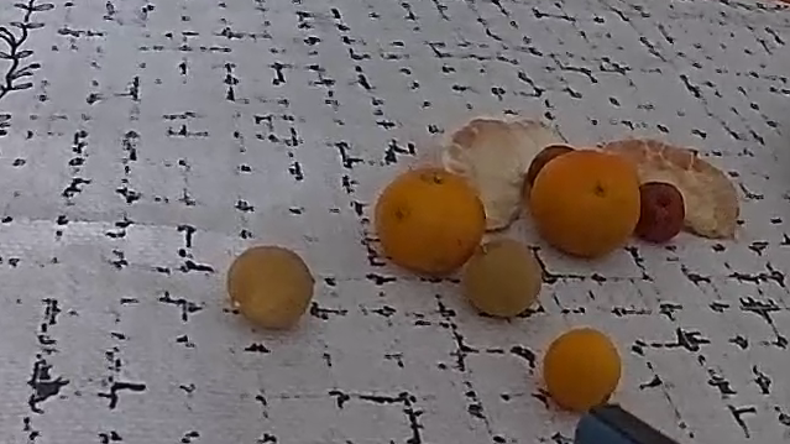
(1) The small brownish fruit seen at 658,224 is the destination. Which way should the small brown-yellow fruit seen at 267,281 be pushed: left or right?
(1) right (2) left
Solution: (1) right
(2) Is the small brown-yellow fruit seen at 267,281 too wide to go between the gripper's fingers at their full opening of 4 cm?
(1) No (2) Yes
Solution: (1) No
